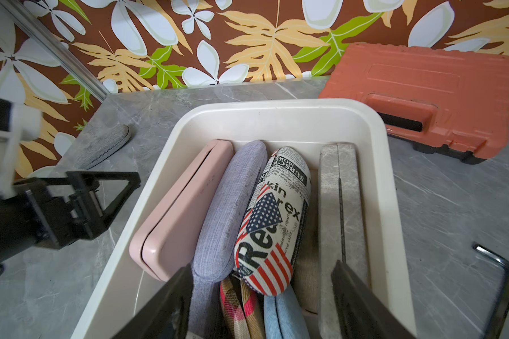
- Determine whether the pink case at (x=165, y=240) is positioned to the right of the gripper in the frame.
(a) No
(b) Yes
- (a) No
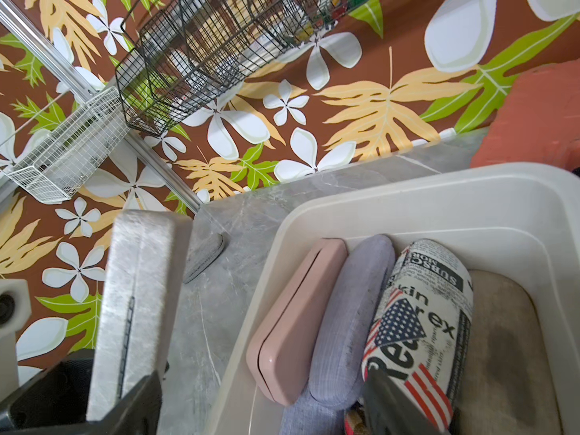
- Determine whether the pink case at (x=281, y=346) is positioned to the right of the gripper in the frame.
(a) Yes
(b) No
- (a) Yes
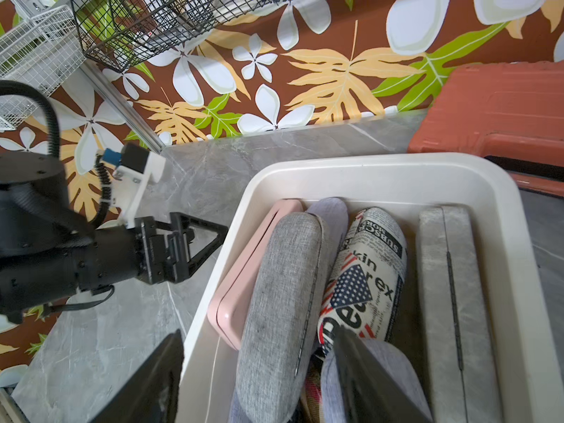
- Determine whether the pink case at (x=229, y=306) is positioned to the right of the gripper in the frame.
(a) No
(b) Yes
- (a) No
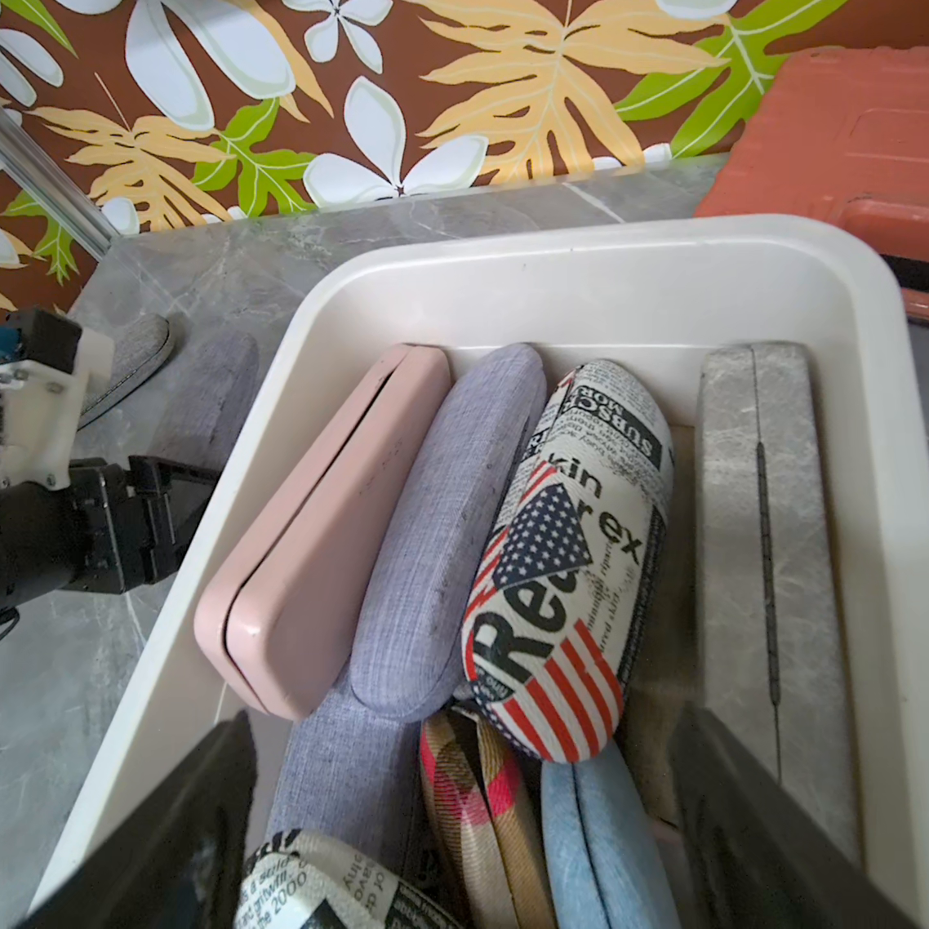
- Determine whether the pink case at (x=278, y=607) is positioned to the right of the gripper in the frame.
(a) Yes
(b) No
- (b) No
